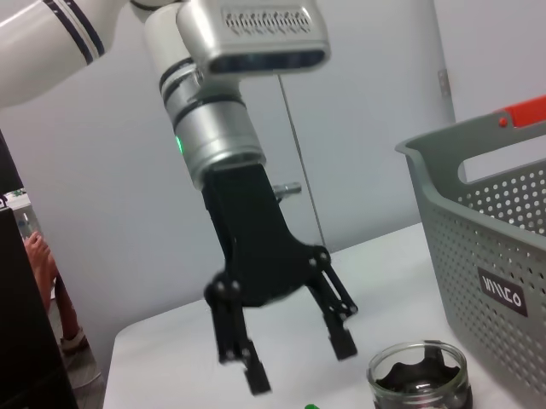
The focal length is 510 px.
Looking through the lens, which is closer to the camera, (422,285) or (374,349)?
(374,349)

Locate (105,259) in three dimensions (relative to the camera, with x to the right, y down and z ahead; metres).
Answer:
(-0.267, 0.081, 0.803)

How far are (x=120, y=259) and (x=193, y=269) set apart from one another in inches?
4.42

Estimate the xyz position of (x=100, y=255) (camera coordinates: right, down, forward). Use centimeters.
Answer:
(-27.4, 7.4, 80.0)

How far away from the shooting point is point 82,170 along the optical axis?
2.546 ft

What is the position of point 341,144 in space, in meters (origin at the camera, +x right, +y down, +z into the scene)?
(0.103, -0.102, 0.838)

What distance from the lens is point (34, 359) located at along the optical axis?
0.657m

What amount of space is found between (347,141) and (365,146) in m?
0.032

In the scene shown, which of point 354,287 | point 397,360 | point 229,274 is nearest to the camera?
point 229,274

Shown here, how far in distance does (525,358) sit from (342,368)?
0.193 metres

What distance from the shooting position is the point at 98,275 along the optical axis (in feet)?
2.641

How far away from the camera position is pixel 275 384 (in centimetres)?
52.2

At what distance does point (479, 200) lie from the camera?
21.28 inches

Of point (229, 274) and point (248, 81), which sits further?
point (248, 81)

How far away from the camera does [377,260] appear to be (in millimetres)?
752

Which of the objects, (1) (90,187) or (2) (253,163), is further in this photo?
(1) (90,187)

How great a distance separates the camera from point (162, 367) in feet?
2.055

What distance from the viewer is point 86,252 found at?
2.614 ft

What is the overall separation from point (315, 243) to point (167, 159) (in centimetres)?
27.6

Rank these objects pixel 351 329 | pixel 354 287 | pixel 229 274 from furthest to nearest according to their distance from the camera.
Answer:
1. pixel 354 287
2. pixel 351 329
3. pixel 229 274

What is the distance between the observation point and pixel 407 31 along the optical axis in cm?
81.0

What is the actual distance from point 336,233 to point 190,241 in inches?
9.52

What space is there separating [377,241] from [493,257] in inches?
18.20
